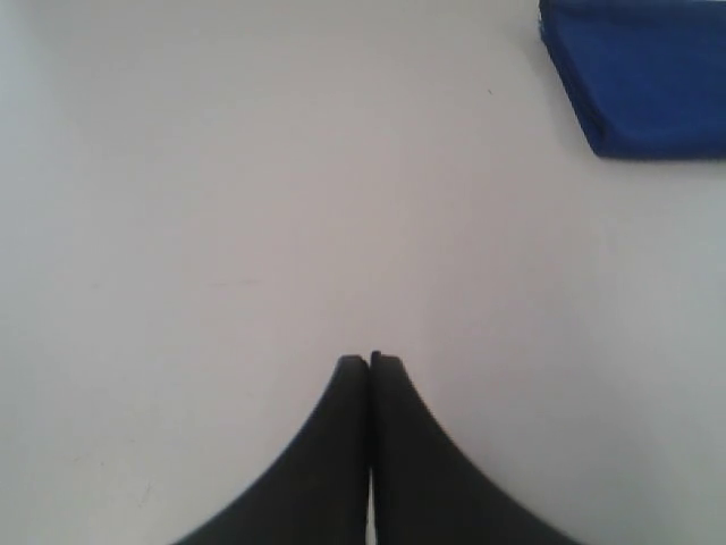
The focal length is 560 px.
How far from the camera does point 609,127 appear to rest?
1.137 ft

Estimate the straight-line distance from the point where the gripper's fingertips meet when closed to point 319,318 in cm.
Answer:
14.1

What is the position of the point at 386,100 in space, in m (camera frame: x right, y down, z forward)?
(0.017, -0.102, 0.387)

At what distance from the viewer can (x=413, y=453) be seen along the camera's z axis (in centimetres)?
7.9

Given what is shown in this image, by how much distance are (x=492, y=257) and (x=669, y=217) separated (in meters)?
0.109

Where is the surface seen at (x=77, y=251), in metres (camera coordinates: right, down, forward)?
(-0.142, 0.002, 0.283)

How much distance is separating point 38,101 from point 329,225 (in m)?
0.224

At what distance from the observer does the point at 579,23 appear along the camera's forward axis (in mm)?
430

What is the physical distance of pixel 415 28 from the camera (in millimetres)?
459

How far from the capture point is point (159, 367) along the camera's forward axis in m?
0.240

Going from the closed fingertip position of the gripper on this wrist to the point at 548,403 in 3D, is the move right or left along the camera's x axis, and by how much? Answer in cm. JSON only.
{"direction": "right", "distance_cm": 7.6}

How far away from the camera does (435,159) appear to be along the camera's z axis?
1.130 feet

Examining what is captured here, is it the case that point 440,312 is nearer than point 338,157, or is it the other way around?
point 440,312

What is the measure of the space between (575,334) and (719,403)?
0.061 meters

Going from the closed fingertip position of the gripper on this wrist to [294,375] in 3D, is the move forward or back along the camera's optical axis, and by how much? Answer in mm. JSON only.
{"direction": "forward", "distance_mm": 119}

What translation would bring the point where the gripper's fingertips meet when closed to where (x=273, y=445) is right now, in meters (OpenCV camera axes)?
(-0.035, 0.045, 0.098)

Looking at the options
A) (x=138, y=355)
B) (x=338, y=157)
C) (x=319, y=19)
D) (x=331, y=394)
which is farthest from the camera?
(x=319, y=19)

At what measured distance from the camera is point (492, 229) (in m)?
0.303

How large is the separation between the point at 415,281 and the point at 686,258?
14.4 centimetres

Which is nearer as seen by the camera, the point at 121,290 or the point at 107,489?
the point at 107,489

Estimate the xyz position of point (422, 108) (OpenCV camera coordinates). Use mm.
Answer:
(42, -95, 382)

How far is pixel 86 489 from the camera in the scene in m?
0.205

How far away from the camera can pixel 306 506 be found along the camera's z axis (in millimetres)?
66

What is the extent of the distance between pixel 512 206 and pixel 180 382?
19.7 centimetres

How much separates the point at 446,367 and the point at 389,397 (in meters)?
0.154

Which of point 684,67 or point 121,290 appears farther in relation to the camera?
point 684,67

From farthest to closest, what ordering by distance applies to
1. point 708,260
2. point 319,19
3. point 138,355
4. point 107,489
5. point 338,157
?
1. point 319,19
2. point 338,157
3. point 708,260
4. point 138,355
5. point 107,489
